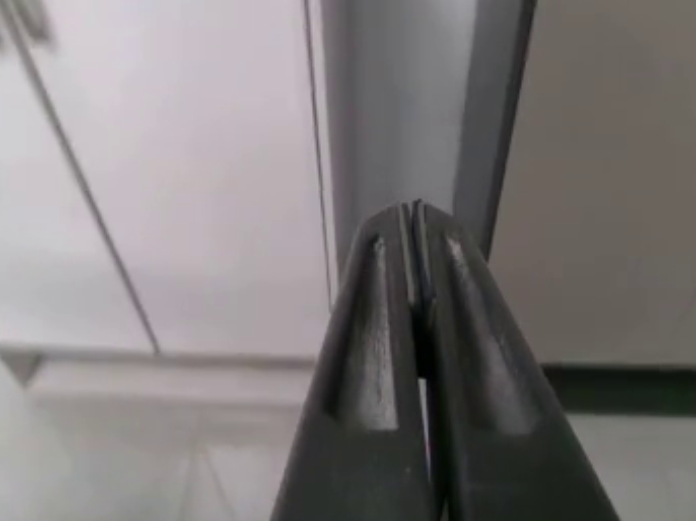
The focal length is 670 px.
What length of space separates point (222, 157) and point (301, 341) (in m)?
0.448

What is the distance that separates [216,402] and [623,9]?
2.719 feet

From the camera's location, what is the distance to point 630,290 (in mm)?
997

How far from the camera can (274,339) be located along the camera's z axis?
115.1 centimetres

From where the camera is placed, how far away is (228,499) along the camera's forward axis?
3.370 ft

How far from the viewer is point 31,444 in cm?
107.0

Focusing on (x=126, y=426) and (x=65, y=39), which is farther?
(x=126, y=426)

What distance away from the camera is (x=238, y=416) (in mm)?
1094

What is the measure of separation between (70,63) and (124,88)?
58mm

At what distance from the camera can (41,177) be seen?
850 mm

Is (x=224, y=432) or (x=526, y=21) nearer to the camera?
(x=526, y=21)

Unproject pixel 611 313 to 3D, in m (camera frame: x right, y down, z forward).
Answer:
(0.421, 0.084, 1.052)

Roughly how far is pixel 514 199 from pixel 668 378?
57.3 cm

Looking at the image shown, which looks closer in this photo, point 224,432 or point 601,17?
point 601,17

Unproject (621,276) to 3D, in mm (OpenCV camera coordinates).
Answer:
(402, 23, 968)

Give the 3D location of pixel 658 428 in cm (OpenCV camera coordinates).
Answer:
(51.4, 27.9, 108.8)

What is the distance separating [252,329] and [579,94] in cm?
65.5

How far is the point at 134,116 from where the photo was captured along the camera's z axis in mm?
757

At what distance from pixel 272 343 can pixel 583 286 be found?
0.521m

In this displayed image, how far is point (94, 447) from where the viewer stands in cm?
107.0

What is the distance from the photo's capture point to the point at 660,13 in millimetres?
623
